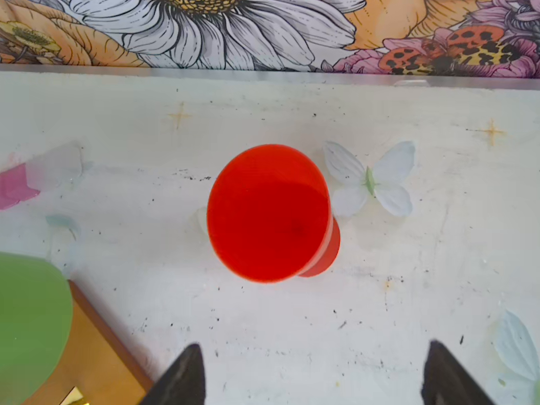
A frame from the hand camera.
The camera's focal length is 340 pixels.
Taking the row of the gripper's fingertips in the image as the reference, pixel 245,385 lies below it.
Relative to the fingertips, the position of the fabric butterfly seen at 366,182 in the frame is higher.
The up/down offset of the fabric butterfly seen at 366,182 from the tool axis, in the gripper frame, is 0.104 m down.
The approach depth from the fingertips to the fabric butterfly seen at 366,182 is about 0.272 m.
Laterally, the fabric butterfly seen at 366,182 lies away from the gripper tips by 0.055 m to the right.
